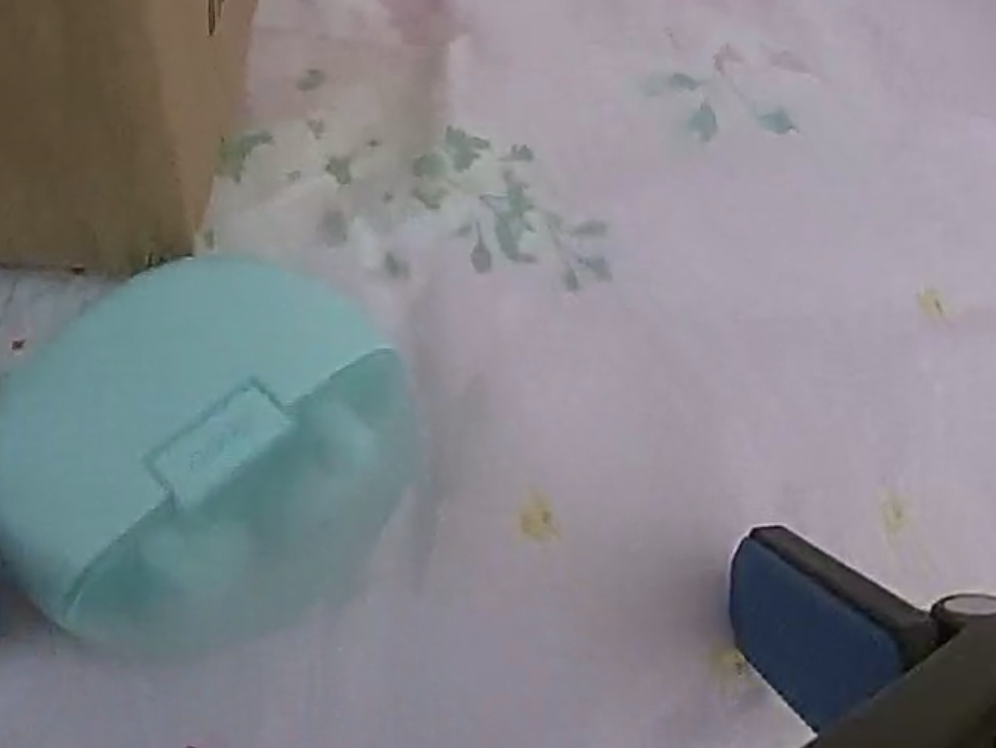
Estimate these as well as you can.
Q1. Would the robot find the light blue round case @ (203, 460) too wide for its fingers, which open to 2 cm? Yes or no?
A1. Yes

Q2. Is it left or right that the light blue round case @ (203, 460) needs to move in order to be horizontally centred in the image?
A2. Right

